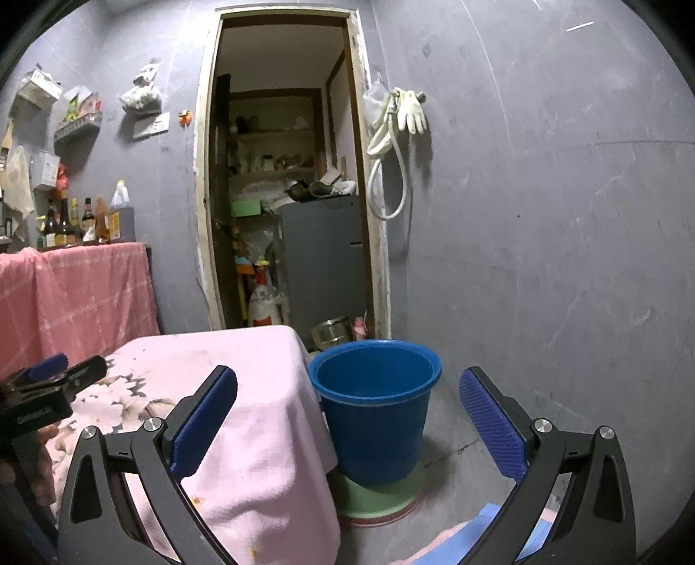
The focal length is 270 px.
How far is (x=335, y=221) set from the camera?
141.1cm

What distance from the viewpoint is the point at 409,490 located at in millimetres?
497

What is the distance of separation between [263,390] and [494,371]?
0.667 m

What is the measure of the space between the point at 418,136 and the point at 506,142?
0.442 metres

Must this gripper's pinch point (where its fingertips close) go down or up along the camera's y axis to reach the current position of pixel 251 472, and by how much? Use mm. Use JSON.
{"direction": "down", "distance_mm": 157}

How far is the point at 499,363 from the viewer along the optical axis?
2.154 feet

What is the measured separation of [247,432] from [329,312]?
1.212 meters

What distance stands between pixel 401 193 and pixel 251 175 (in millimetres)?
1496

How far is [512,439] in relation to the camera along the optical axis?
6.3cm

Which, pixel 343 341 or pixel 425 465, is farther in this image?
pixel 343 341

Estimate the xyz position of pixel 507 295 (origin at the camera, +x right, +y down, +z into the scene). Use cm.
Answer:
(43.3, 1.4, 61.5)

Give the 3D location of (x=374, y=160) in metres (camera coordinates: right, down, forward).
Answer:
(0.114, -0.499, 0.940)

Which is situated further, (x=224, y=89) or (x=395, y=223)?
(x=224, y=89)

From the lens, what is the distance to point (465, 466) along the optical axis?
60.9cm

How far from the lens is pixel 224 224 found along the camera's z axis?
1635 mm

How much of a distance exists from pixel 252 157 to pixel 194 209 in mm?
1421

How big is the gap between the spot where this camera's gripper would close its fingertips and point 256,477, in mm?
206

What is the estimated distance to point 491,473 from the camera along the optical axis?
0.553m

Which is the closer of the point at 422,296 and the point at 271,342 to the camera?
the point at 271,342

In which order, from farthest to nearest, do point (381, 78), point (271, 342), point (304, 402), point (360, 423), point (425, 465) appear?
1. point (381, 78)
2. point (425, 465)
3. point (271, 342)
4. point (360, 423)
5. point (304, 402)

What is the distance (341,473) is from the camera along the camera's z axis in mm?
505

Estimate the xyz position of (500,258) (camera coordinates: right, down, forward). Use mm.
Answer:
(417, -83, 624)

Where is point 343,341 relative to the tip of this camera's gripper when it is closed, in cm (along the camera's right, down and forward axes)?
(-0.4, 21.1, 114.7)

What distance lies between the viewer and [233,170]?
194.0cm

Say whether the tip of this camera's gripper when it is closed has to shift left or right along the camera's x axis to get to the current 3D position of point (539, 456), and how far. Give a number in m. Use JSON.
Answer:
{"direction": "right", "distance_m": 0.054}

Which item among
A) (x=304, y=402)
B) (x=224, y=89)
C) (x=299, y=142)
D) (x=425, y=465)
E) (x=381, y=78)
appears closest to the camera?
(x=304, y=402)

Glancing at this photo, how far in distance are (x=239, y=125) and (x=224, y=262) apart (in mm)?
1293
